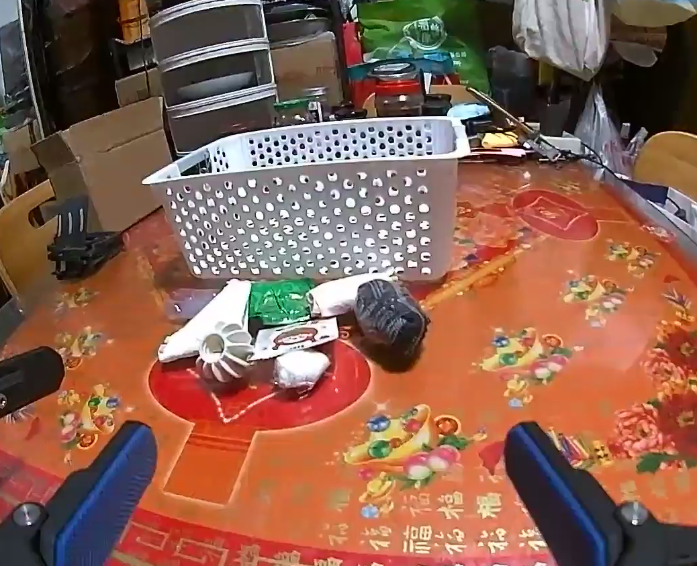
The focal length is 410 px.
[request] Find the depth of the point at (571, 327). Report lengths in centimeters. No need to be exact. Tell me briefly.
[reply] Looking through the camera, the point at (571, 327) is about 30cm away.
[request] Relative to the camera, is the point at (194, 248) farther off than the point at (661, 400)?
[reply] Yes.
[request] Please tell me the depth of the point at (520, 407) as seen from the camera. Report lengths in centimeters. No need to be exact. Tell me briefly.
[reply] In camera coordinates, the point at (520, 407) has a depth of 24cm.
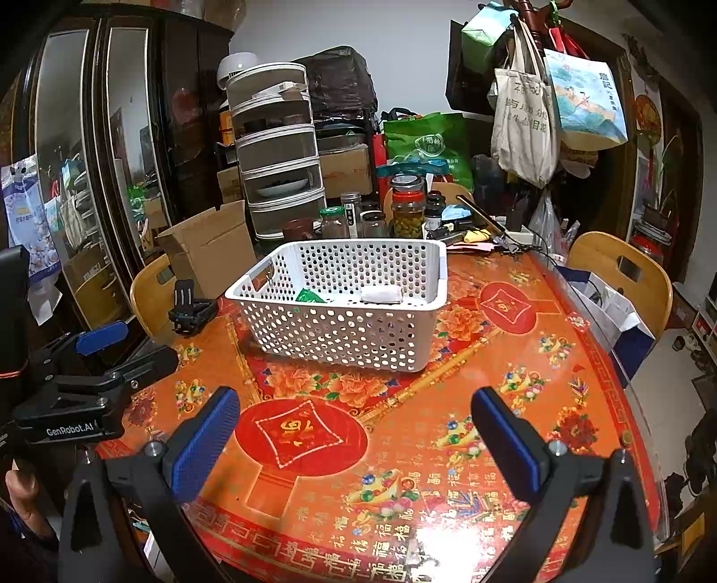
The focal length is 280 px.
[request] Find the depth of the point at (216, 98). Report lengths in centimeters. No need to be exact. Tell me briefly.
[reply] Looking through the camera, the point at (216, 98) is about 93cm away.
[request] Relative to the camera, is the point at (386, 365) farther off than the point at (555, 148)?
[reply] No.
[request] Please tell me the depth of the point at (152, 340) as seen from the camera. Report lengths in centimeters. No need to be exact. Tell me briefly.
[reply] In camera coordinates, the point at (152, 340) has a depth of 50cm.
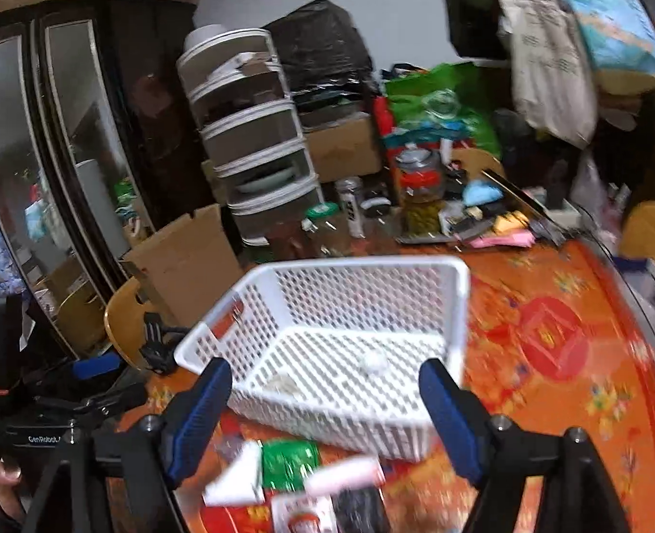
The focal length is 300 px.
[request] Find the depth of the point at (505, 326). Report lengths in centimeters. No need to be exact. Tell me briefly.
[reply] Looking through the camera, the point at (505, 326) is about 35cm away.
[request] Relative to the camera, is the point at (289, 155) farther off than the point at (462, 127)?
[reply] No.
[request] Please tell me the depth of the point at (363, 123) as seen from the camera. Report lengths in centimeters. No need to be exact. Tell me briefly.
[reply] In camera coordinates, the point at (363, 123) has a depth of 90cm.
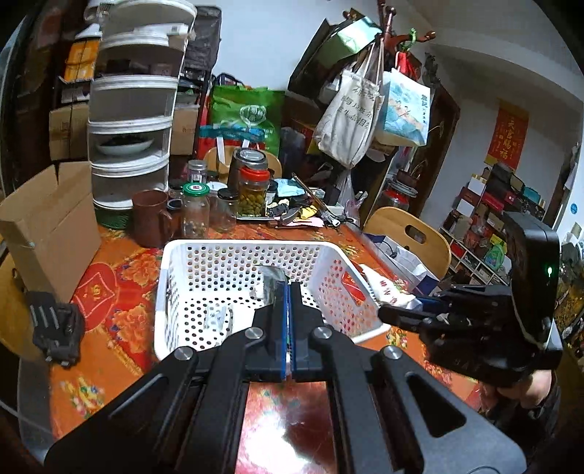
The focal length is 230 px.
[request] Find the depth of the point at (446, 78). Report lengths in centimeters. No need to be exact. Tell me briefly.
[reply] Looking through the camera, the point at (446, 78) is about 163cm away.
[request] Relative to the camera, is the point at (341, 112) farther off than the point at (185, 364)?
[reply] Yes.
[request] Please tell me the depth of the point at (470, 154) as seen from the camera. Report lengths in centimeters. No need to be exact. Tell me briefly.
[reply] In camera coordinates, the point at (470, 154) has a depth of 211cm.
